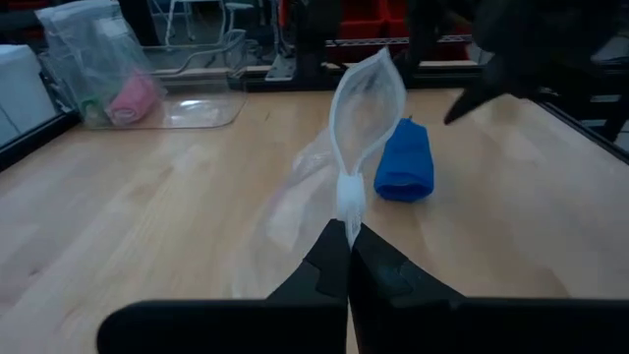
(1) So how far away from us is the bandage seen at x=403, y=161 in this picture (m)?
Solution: 0.296 metres
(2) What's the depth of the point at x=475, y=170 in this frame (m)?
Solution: 0.344 metres
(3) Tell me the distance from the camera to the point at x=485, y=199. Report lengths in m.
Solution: 0.304 metres
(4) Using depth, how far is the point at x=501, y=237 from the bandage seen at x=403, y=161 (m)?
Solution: 0.103 metres
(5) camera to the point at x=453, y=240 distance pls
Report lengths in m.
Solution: 0.260 metres
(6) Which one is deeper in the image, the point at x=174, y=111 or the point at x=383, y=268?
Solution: the point at x=174, y=111
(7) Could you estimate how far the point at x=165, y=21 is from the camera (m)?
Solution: 4.091 metres
